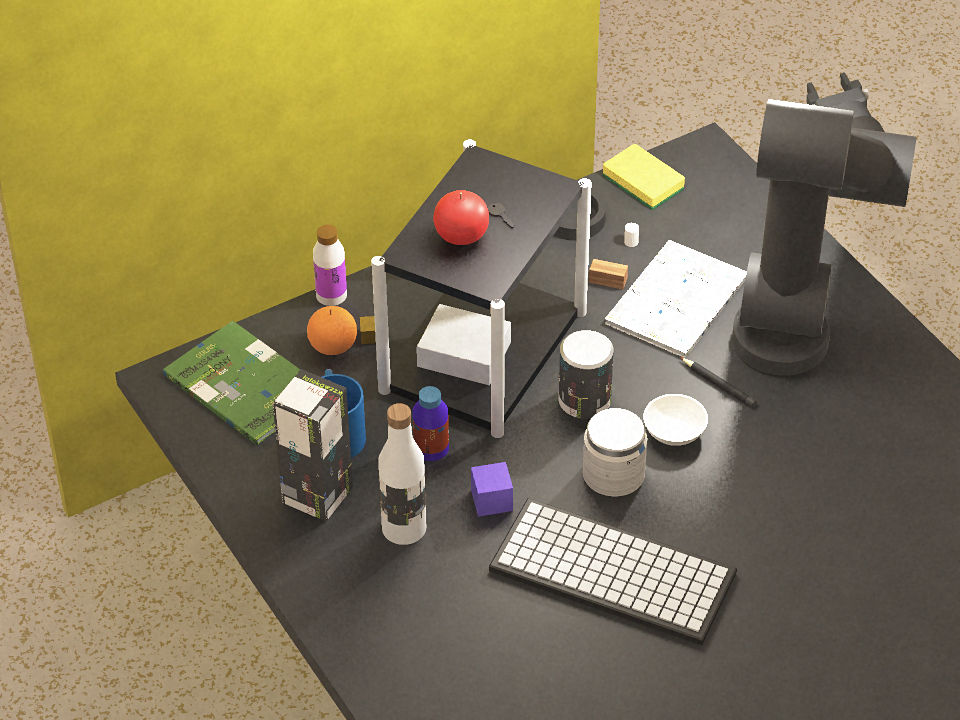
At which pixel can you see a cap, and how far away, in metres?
(631, 234), 3.580 metres

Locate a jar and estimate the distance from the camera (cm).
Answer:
(614, 452), 319.2 cm

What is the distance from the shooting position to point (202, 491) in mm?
3270

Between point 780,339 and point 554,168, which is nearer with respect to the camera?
point 780,339

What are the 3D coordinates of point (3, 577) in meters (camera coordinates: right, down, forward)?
(-0.803, 0.366, 4.029)

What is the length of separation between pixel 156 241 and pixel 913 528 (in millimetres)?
1314

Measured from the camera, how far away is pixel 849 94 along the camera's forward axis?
3644 mm

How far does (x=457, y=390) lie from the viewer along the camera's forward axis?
337.4 centimetres

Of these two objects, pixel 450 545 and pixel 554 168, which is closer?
pixel 450 545

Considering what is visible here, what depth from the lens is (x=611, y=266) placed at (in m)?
3.530

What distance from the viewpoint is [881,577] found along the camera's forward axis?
316.1 cm

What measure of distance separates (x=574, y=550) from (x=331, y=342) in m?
0.493

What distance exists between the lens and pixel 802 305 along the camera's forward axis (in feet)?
10.943

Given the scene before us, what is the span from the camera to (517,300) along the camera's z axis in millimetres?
3497

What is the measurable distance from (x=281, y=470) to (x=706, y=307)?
0.701 metres

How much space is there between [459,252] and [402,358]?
0.838 ft

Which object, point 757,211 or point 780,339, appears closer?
point 780,339

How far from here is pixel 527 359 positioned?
341.5cm

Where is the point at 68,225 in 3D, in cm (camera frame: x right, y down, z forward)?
(-63.4, -20.7, 368.4)
